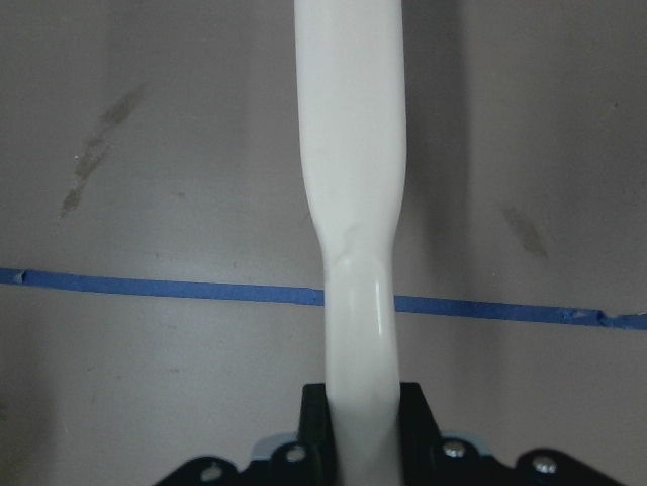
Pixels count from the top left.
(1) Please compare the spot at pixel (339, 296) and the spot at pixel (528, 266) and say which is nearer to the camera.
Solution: the spot at pixel (339, 296)
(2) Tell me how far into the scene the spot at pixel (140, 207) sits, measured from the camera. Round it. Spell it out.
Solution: eleven inches
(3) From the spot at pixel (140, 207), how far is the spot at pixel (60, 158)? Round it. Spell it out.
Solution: two inches
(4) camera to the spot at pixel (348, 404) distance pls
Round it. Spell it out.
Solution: six inches
